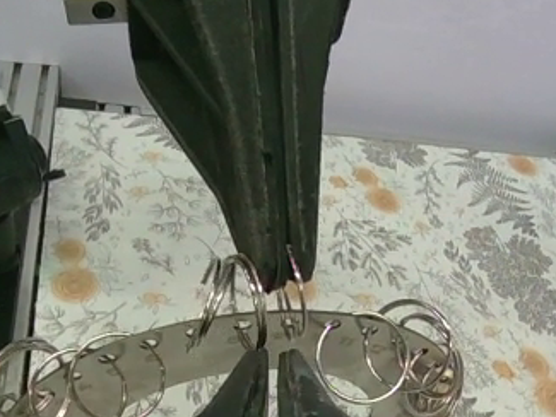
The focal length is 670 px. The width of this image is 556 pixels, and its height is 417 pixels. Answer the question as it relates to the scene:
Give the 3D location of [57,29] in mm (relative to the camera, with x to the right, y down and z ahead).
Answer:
(-245, -197, 766)

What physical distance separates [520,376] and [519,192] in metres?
0.289

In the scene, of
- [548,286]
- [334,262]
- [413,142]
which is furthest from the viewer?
[413,142]

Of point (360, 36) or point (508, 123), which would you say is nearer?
point (360, 36)

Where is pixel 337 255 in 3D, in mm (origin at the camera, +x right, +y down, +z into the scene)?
(60, 48, 676)

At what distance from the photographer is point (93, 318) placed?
1.818 ft

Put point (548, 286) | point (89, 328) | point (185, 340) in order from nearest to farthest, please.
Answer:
1. point (185, 340)
2. point (89, 328)
3. point (548, 286)

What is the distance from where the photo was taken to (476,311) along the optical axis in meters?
0.665

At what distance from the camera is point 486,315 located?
666 millimetres

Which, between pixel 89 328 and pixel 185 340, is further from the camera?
pixel 89 328

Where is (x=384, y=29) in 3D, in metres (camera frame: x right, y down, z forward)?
(0.126, -0.211, 0.823)

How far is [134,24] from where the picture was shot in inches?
7.01

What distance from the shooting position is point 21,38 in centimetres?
76.7

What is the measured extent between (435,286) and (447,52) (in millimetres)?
330

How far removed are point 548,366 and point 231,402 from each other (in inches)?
23.79

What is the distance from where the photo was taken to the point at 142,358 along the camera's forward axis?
171 millimetres

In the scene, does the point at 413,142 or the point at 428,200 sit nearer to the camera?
the point at 428,200

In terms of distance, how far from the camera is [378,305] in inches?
25.26

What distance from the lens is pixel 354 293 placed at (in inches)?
25.42

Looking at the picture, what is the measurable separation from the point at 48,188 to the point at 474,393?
0.444 m

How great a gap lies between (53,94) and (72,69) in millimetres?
59

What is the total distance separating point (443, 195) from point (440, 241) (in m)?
0.081

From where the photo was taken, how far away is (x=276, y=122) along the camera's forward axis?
145 millimetres
